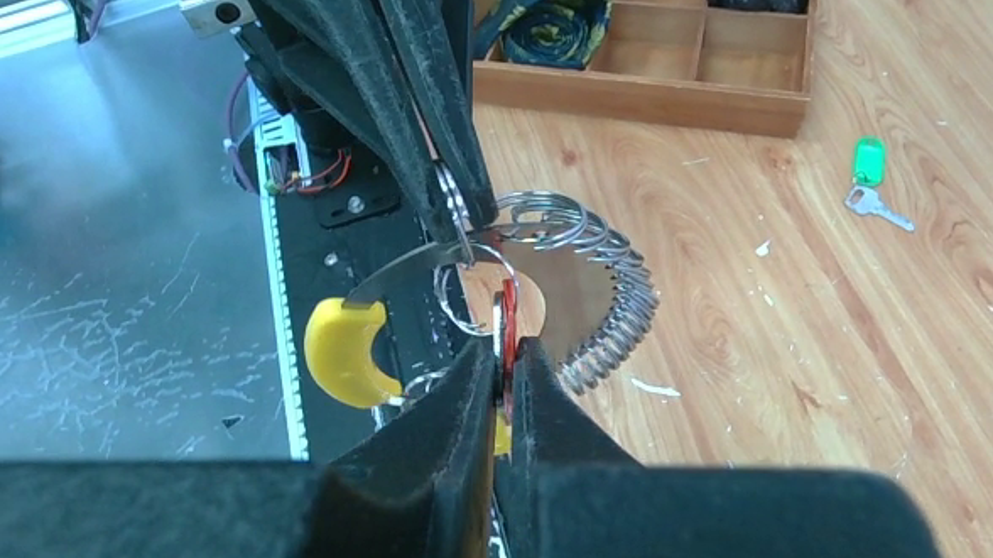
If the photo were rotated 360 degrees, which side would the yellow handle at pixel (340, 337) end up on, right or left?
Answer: left
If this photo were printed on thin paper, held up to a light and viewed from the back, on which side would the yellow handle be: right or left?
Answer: right
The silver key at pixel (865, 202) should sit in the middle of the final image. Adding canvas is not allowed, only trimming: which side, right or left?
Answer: left
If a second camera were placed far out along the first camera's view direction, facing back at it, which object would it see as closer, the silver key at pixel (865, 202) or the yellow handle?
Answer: the silver key
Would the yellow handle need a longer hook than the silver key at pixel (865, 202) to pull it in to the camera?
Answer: no
